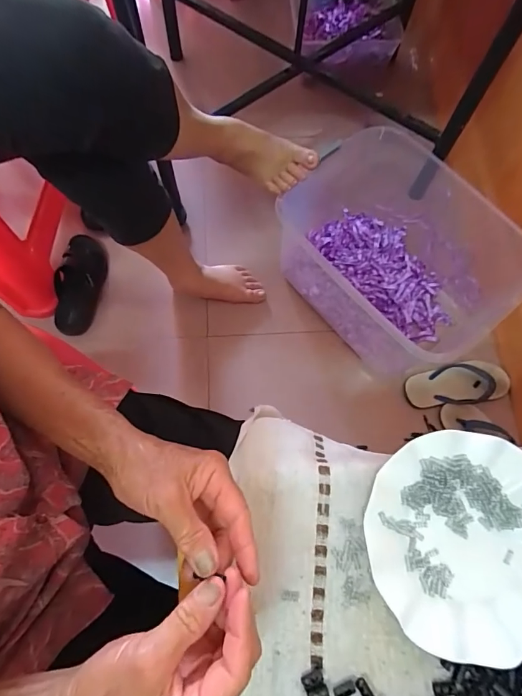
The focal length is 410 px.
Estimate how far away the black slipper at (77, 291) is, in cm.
95.3
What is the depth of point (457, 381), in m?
0.927
